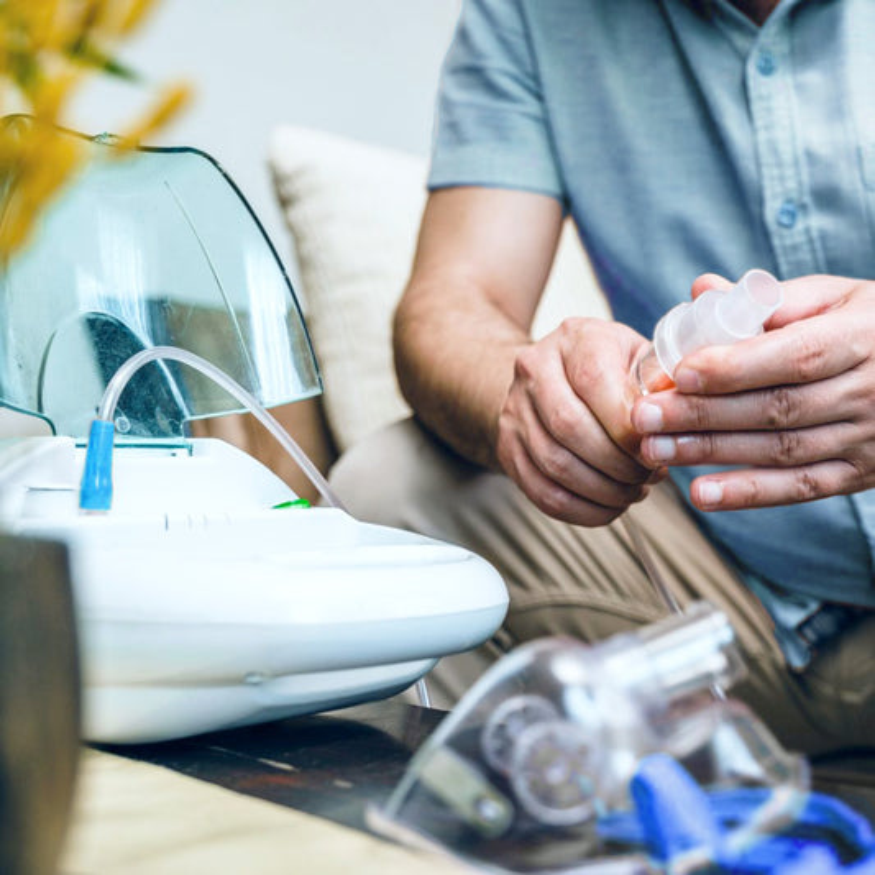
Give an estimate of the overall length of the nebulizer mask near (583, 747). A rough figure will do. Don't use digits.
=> fourteen centimetres
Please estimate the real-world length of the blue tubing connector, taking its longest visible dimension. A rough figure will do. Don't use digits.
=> four centimetres
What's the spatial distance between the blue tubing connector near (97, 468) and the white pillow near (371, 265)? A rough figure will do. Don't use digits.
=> sixty-three centimetres
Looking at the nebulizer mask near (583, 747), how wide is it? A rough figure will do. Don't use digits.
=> nine centimetres
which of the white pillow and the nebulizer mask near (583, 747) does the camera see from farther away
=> the white pillow
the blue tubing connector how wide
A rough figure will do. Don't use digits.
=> one centimetre
